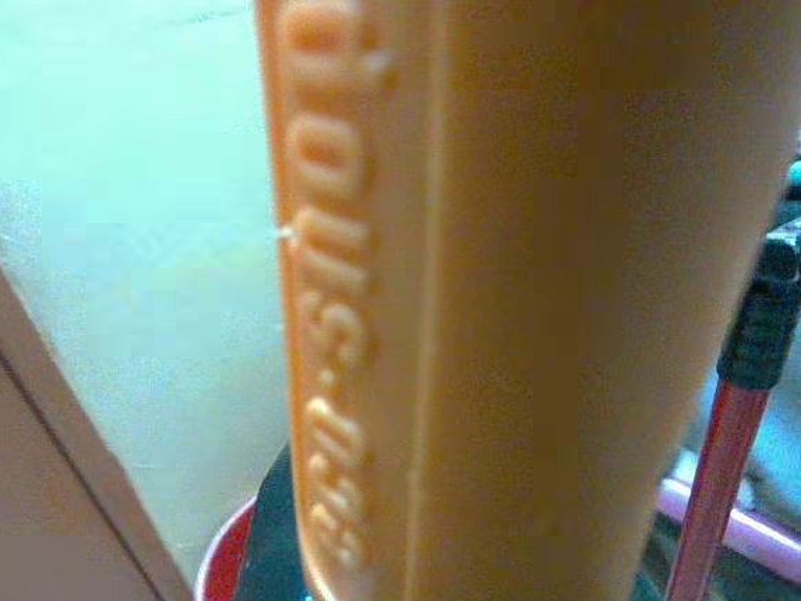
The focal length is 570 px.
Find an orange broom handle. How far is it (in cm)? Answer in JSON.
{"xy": [465, 321], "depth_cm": 5.4}
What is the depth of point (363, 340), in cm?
6.0
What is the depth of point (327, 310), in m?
0.061
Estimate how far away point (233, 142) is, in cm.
53.4
